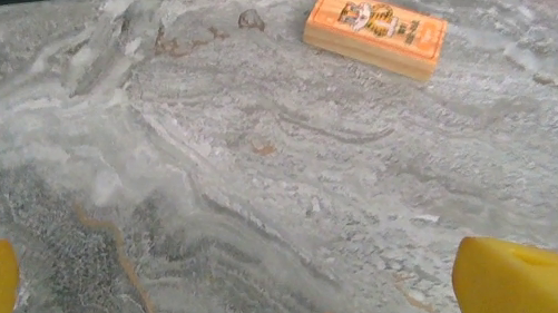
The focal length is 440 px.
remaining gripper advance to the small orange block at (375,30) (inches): 5.0
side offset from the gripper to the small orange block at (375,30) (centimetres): right by 6.5
